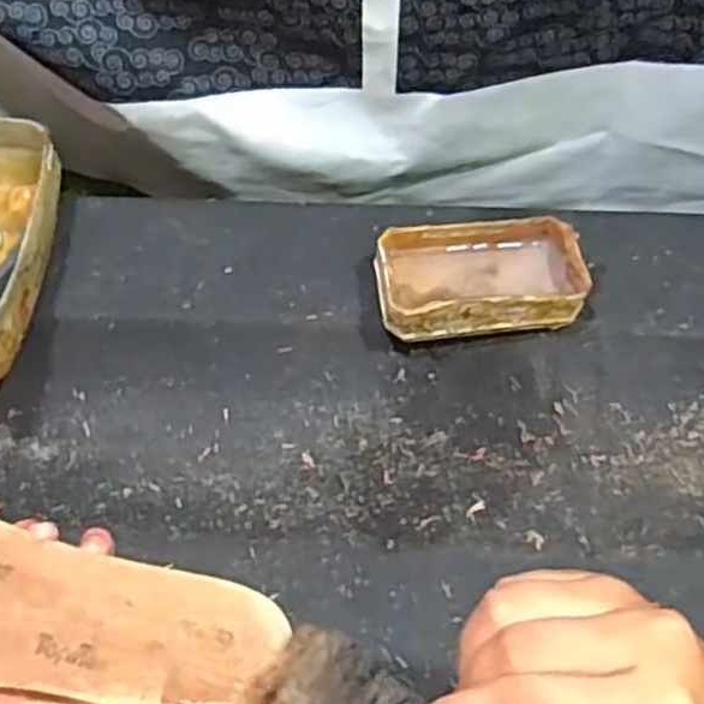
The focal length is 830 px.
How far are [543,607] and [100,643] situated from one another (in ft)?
0.53

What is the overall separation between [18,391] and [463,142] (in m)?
0.45

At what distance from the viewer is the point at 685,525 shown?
0.52m

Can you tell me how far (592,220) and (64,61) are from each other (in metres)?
0.44

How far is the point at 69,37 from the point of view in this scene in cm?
64.2

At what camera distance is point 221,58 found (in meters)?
0.69

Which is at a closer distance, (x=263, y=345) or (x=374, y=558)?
(x=374, y=558)

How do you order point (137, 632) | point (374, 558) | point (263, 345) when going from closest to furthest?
point (137, 632) → point (374, 558) → point (263, 345)

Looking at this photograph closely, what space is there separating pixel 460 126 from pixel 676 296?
27.4 cm

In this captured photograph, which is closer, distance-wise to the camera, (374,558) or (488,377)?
(374,558)

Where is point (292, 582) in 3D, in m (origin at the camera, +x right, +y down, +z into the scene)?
(-0.034, 0.120, 0.477)

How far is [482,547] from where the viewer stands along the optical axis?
49.2 centimetres

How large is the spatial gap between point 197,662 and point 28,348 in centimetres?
28.8

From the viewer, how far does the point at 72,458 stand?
54.0cm

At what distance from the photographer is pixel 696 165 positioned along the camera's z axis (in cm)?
83.2

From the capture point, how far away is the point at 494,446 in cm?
54.2

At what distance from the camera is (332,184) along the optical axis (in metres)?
0.81

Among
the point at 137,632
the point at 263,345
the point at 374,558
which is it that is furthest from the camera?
the point at 263,345

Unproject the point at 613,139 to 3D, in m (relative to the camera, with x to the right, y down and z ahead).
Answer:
(0.254, -0.212, 0.815)

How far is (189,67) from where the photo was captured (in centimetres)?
68.8

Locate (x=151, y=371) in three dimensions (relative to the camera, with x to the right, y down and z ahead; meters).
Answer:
(-0.135, 0.010, 0.558)

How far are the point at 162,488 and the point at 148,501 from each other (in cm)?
1.3
